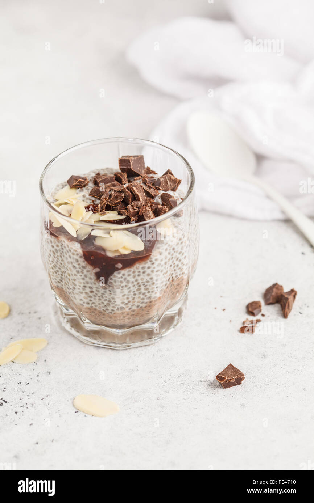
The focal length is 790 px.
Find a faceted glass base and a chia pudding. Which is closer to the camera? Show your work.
Faceted glass base: pixel (121, 334), depth ≈ 39.7 cm
Chia pudding: pixel (117, 252), depth ≈ 35.6 cm
Comparison: 35.6 < 39.7
Answer: chia pudding
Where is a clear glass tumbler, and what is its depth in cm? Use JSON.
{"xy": [133, 282], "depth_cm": 36.7}
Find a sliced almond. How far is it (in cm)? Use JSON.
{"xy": [95, 405], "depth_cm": 37.4}
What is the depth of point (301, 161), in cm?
49.9
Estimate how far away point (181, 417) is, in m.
0.37
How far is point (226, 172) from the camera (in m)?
0.51
